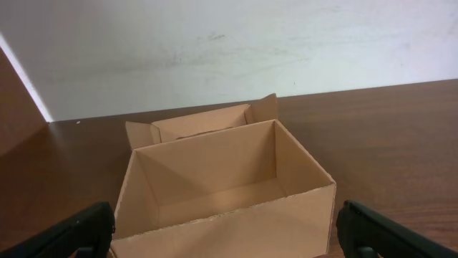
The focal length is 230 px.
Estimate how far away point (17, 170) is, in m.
0.47
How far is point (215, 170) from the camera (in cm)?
33.0
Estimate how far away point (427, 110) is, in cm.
47.1
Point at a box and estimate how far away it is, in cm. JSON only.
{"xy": [226, 196], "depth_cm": 33.7}
